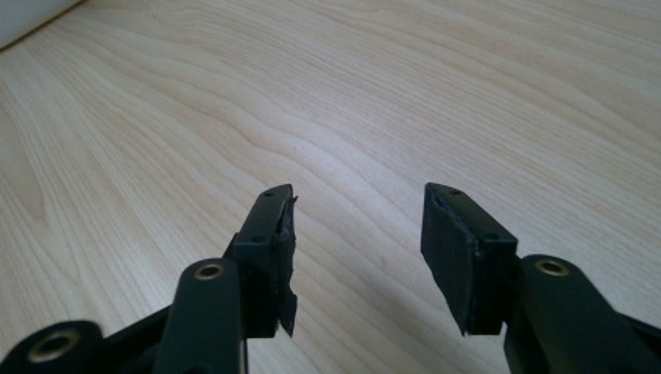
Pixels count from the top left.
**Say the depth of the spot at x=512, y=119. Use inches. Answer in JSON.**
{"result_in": 6.7}

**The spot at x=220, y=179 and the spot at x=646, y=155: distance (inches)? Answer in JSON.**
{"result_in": 7.9}

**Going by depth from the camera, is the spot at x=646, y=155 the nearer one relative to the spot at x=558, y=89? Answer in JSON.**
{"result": true}

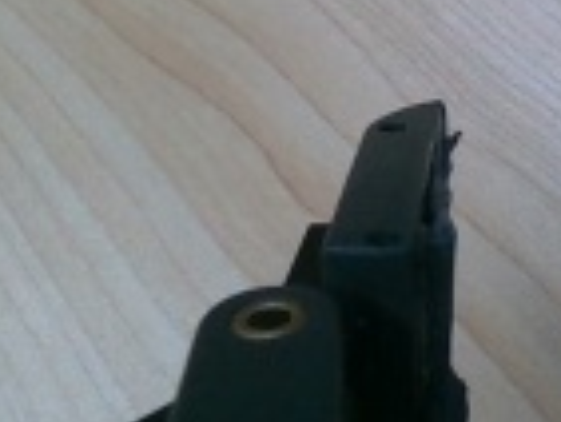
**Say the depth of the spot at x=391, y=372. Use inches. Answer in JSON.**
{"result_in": 3.0}

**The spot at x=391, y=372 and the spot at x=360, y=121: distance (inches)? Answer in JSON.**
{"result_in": 3.8}

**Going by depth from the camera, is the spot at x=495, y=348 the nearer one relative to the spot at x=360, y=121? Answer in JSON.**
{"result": true}

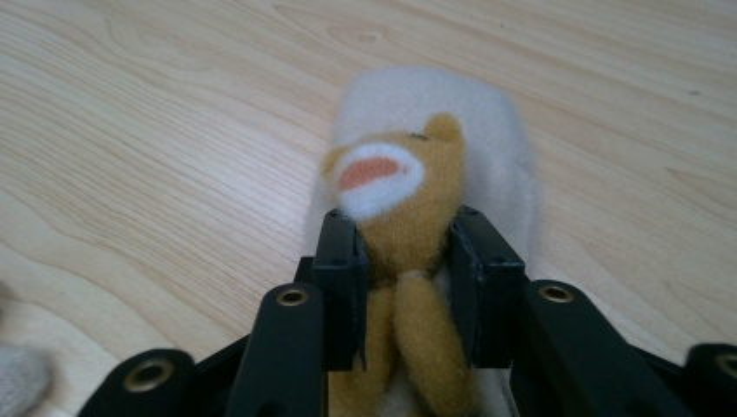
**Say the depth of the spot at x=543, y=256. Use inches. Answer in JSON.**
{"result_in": 5.7}

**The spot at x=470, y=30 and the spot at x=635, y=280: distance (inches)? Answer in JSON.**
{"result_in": 6.1}

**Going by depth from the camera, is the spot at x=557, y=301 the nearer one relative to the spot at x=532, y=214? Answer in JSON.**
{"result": true}

